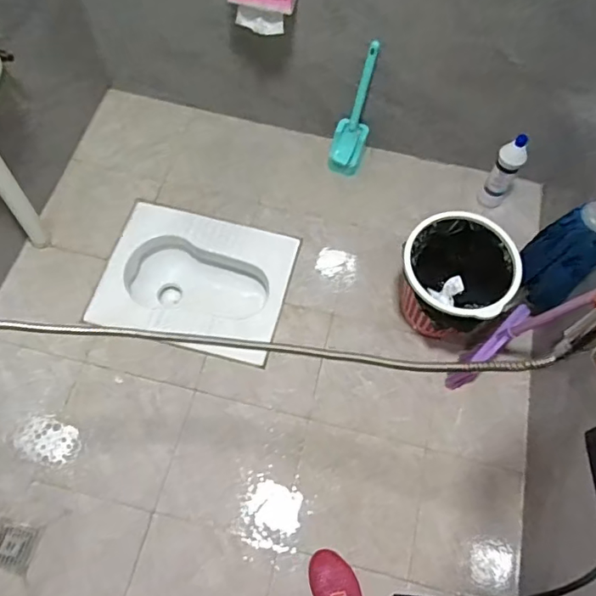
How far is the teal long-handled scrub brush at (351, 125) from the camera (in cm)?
161.6
